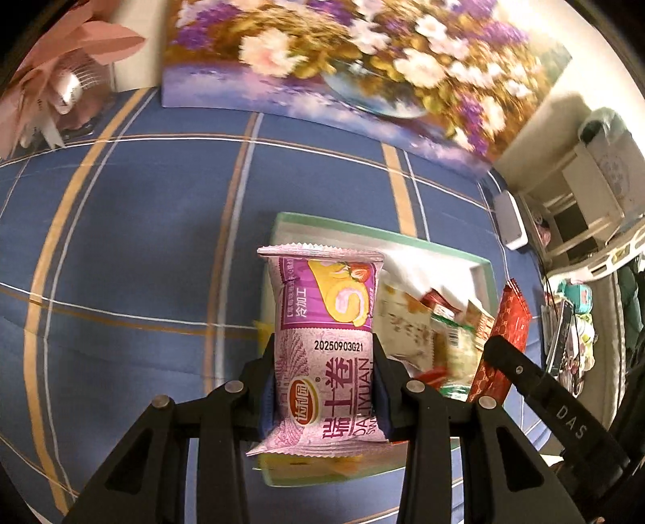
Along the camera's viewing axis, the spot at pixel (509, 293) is 159 mm out.
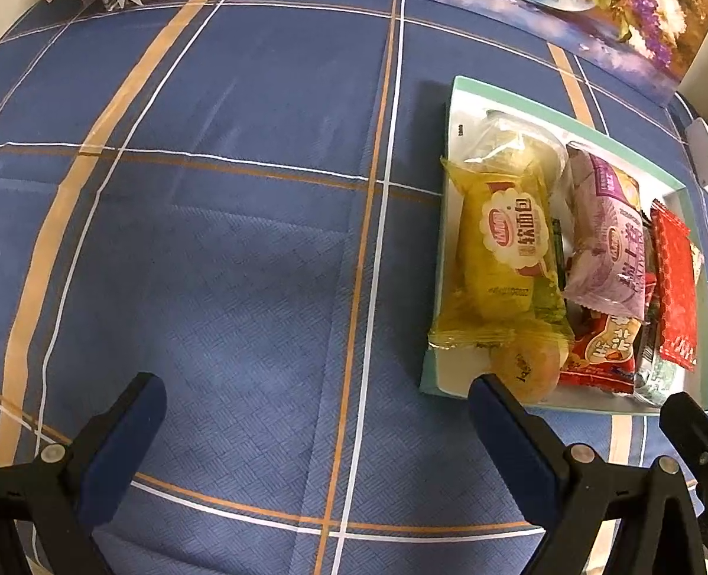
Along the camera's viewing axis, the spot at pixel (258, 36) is 272 mm out.
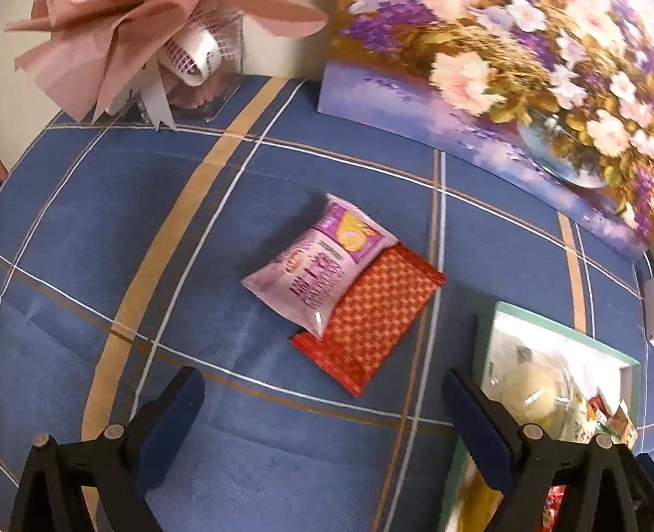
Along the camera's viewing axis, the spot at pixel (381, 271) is 224 mm out.
